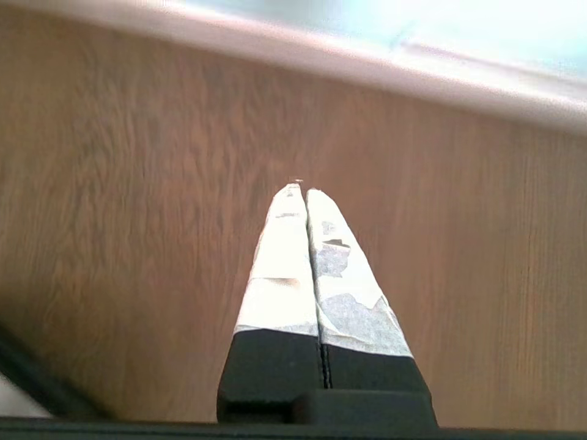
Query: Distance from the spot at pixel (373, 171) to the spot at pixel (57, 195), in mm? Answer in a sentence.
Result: Measured in 3D, the distance from the spot at pixel (57, 195) to the spot at pixel (373, 171) is 545 mm.
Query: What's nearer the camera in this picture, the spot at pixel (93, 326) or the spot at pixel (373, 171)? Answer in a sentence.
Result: Weighing the spot at pixel (93, 326) against the spot at pixel (373, 171) for camera distance, the nearer is the spot at pixel (93, 326).
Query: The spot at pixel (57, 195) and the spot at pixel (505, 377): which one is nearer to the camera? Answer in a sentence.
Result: Looking at the spot at pixel (57, 195) and the spot at pixel (505, 377), what sits nearer the lens is the spot at pixel (57, 195).
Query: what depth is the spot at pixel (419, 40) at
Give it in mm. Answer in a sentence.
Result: The camera sees the spot at pixel (419, 40) at a depth of 636 mm.
